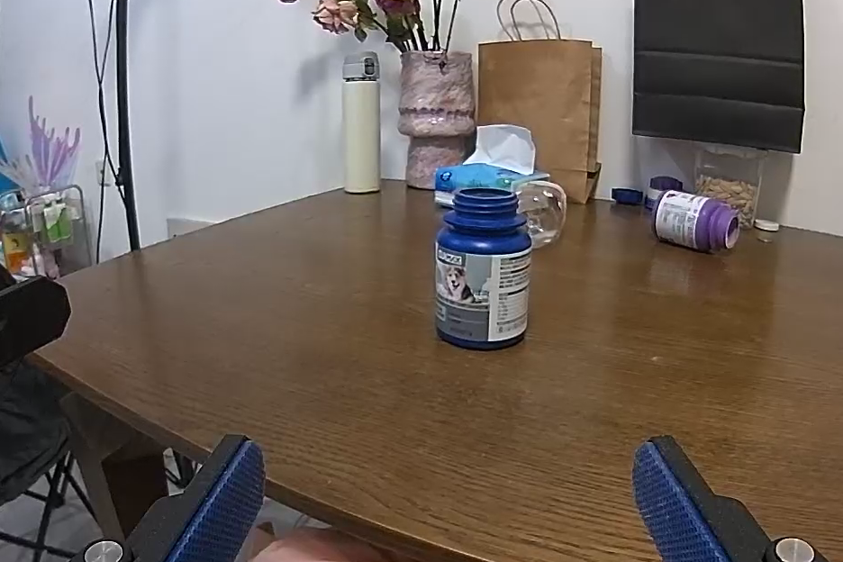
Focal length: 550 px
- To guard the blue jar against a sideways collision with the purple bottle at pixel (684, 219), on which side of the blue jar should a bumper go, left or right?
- right
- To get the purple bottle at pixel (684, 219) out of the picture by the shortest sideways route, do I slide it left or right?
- right
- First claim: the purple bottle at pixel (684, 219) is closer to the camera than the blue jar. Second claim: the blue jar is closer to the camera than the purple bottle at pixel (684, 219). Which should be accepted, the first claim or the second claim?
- the second claim
